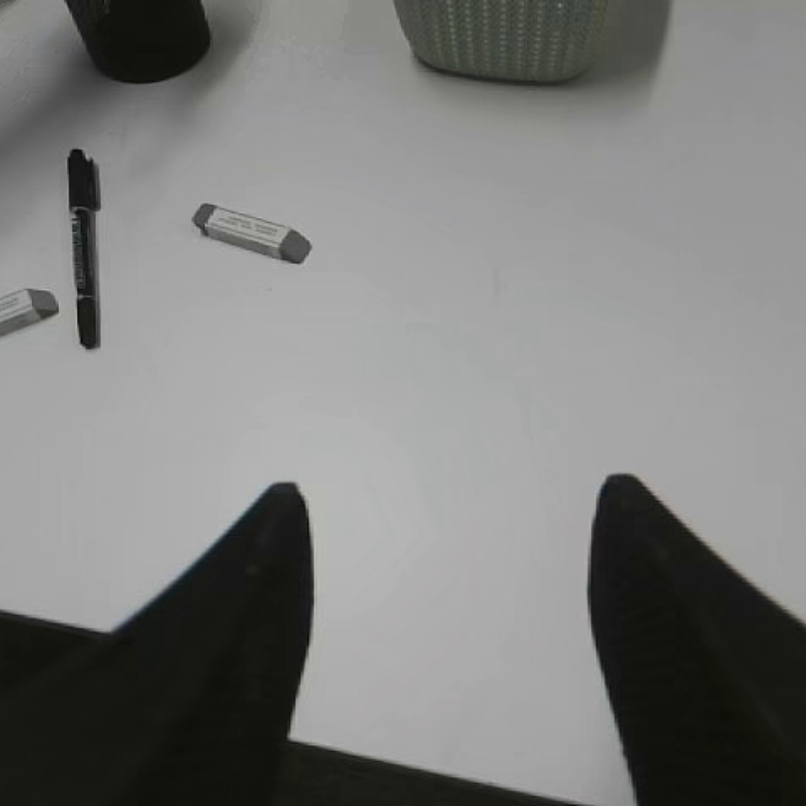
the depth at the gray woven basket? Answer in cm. 48.4 cm
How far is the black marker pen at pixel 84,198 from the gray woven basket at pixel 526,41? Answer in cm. 26.7 cm
